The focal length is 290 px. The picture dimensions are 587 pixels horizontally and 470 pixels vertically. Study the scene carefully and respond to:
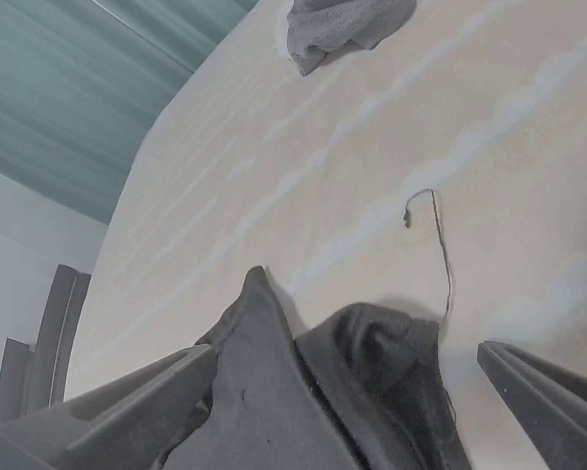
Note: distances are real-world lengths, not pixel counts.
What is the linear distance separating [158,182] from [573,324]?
63.7 centimetres

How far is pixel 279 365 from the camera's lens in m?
0.143

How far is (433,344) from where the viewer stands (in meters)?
0.098

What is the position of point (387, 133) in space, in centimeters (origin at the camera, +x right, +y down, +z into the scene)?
(5.5, -6.0, 15.8)

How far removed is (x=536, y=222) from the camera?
85 millimetres

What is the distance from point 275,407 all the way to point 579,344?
5.24 inches

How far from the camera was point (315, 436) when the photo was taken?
113mm

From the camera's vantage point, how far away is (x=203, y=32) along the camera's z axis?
3.855 feet

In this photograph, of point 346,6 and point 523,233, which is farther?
point 346,6

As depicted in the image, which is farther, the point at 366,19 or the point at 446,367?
the point at 366,19

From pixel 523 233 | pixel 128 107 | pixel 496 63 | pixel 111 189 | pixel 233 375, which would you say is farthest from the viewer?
pixel 111 189

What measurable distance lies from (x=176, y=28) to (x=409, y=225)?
1.539m

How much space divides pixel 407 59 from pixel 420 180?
0.345 feet

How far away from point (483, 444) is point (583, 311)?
0.188 feet

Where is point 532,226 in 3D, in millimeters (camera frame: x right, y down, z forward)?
(90, -1, 86)

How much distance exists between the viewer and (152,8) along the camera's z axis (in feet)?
3.446

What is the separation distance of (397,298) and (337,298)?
0.110 feet

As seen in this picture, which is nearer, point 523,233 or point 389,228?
point 523,233

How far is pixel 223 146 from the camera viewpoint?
0.359 meters

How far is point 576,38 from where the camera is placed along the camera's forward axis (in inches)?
3.21

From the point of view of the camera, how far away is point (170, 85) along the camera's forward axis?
4.665 feet

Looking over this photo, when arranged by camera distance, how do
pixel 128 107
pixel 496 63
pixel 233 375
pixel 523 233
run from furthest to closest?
pixel 128 107 → pixel 233 375 → pixel 496 63 → pixel 523 233

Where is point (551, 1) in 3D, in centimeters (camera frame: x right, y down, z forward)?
(15.0, -14.0, 9.5)
